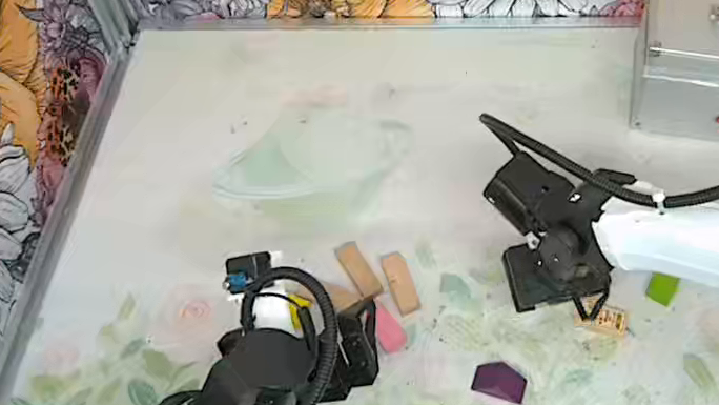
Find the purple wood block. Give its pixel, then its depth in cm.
(501, 380), 88.3 cm
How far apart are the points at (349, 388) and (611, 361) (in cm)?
33.8
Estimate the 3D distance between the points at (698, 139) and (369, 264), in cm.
49.5
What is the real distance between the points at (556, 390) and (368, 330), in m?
0.26
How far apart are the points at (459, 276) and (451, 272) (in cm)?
1.7
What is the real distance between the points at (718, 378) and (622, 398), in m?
0.11
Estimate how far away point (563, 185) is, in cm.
76.6
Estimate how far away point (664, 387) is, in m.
0.88
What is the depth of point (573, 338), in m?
0.92
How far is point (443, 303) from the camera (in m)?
0.94
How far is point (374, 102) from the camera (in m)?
1.14
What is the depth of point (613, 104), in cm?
111.5
